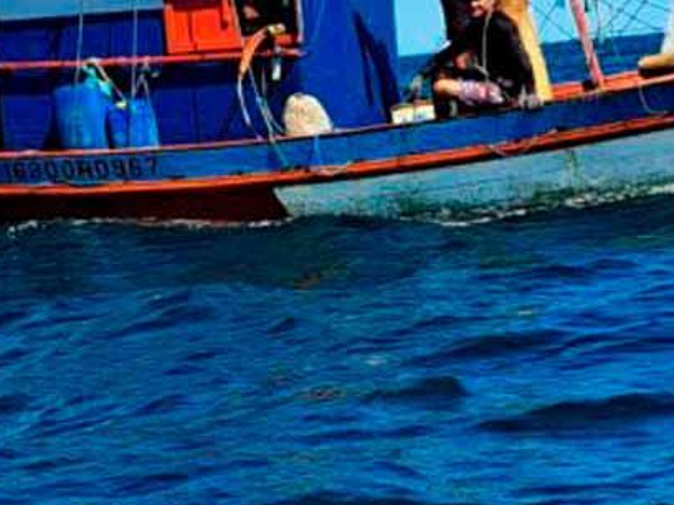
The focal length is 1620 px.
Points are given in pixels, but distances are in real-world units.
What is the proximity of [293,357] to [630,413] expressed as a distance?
2.77 meters

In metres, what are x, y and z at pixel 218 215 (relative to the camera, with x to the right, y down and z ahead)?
(-1.22, -0.39, 16.72)

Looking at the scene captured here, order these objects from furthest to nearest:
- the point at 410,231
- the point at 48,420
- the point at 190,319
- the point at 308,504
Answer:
1. the point at 410,231
2. the point at 190,319
3. the point at 48,420
4. the point at 308,504

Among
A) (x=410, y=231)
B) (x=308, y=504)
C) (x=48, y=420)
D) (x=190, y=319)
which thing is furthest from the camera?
(x=410, y=231)

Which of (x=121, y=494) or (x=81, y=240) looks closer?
(x=121, y=494)

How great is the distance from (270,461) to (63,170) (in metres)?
9.63

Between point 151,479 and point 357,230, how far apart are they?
8020 millimetres

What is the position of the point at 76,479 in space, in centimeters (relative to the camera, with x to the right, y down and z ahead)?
(-127, 111, 796)

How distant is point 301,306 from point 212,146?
177 inches

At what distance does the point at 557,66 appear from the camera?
61.3 m

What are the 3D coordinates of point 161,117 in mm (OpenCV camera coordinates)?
(-1918, -1466, 17528)

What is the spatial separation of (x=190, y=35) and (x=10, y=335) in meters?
6.00

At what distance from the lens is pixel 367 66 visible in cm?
1768

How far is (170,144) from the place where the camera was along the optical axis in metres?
17.6

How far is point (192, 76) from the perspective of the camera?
57.1ft

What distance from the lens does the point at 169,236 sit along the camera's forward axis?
53.1ft

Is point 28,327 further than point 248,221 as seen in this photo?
No

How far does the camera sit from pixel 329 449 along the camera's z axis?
8.05 m

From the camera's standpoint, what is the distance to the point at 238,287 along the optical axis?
43.3ft

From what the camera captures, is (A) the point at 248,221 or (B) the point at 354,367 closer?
(B) the point at 354,367

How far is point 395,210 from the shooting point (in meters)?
16.2

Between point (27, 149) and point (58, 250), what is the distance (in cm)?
251

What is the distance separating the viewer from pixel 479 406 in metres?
8.68
